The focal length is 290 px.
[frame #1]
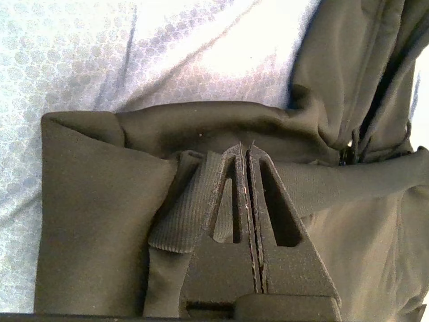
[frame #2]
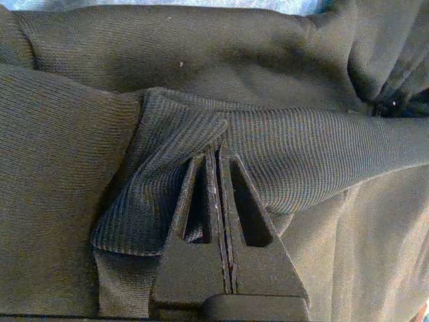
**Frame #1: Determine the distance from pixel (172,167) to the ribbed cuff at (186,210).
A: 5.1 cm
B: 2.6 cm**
B

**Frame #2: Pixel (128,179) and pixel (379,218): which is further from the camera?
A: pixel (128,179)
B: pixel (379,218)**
B

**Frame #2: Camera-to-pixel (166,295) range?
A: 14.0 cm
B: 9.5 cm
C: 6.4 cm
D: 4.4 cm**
C

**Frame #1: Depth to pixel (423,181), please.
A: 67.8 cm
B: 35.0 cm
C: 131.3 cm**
B

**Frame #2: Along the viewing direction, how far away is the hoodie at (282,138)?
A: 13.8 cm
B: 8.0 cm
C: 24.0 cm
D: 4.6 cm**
A

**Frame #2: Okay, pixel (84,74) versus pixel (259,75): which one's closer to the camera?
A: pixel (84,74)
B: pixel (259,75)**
A

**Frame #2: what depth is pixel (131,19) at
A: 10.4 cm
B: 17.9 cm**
A

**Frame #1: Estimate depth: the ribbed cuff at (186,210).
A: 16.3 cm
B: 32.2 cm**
A

